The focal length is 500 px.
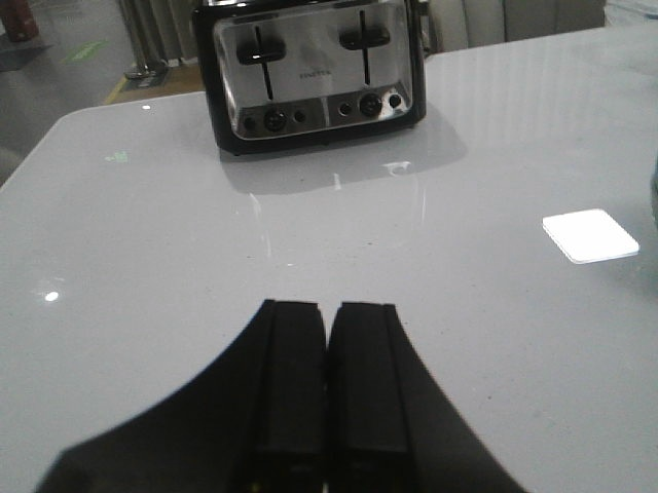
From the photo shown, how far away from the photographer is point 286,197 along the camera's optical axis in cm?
53.3

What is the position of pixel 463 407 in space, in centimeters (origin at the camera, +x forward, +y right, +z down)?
(30.0, 7.9, 10.9)

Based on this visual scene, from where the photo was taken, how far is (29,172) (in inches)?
25.96

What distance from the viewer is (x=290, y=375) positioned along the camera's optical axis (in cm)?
8.9

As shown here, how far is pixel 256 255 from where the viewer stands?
450 mm

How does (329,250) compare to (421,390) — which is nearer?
(421,390)

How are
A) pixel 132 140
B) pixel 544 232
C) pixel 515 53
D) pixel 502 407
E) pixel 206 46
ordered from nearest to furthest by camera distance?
1. pixel 502 407
2. pixel 544 232
3. pixel 206 46
4. pixel 132 140
5. pixel 515 53

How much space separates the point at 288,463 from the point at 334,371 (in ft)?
0.078

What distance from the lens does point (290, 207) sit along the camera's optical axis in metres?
0.514

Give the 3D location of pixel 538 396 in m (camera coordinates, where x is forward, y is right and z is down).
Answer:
(0.301, 0.123, 0.103)

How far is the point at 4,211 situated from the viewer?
57.5 cm

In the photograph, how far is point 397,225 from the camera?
46.7cm

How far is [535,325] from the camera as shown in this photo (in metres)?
0.348

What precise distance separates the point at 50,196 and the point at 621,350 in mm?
588

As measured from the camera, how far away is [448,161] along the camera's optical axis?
560 millimetres

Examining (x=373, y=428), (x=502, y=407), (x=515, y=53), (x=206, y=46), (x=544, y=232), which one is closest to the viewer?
(x=373, y=428)

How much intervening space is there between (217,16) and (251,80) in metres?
0.074

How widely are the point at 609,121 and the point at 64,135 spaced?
74.5 centimetres

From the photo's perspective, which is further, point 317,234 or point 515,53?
point 515,53

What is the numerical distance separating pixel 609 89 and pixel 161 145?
23.86 inches

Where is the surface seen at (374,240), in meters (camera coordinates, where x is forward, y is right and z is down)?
(0.451, 0.040, 0.015)

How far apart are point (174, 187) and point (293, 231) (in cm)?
18.3

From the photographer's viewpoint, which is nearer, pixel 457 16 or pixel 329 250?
pixel 329 250
